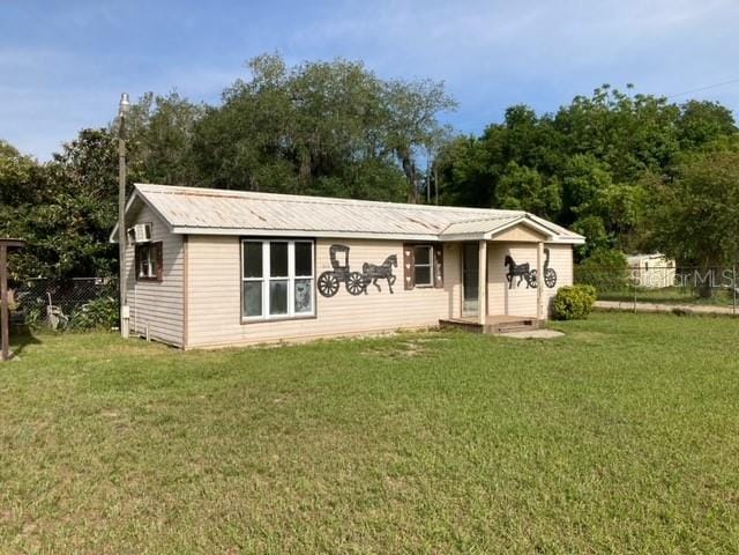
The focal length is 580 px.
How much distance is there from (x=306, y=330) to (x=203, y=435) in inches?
267

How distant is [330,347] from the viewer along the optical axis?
10.8 m

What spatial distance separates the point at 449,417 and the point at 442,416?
8 cm

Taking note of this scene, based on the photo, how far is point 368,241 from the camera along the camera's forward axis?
12969mm

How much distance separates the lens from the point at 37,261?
1400cm

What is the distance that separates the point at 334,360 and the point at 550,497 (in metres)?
5.64

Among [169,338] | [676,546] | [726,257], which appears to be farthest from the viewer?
[726,257]

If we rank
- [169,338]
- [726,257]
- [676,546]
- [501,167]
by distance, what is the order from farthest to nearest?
[501,167], [726,257], [169,338], [676,546]

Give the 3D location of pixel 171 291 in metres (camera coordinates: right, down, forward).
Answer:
(-3.84, 0.28, 11.16)

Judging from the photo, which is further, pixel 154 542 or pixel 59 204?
pixel 59 204

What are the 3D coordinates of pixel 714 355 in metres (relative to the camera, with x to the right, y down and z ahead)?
(5.66, 1.28, 9.46)

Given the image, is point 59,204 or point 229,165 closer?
point 59,204

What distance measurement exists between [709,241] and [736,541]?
1924 cm

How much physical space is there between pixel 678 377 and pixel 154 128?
99.9ft

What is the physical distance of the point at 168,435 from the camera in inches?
207

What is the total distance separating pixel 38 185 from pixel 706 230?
69.3ft

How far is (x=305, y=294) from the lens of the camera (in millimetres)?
12016

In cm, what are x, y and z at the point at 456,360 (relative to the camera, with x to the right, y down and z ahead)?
(139, 131, 916)

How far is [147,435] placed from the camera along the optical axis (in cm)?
525

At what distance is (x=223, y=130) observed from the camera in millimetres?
30328

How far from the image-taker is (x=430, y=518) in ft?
11.7

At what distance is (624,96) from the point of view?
45344mm

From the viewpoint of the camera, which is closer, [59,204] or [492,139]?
[59,204]
